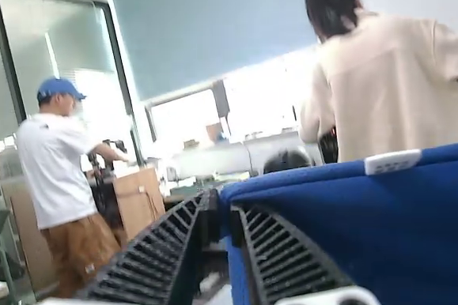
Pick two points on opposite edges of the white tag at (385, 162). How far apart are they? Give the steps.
Physical size ≈ 2.0 cm
Opposite edges: (364, 167), (421, 156)
Size in pixels = √((421 - 364)² + (167 - 156)²) = 58 px
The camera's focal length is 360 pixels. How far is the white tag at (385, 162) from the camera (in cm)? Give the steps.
Depth = focal length · physical size / size in pixels = 360 · 2.0 / 58 = 12.4 cm
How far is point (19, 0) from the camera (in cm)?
305.5
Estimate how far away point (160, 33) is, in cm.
309.4
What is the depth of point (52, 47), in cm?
318.6
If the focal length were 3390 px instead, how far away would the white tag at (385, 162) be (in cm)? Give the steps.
Depth = focal length · physical size / size in pixels = 3390 · 2.0 / 58 = 116.9 cm
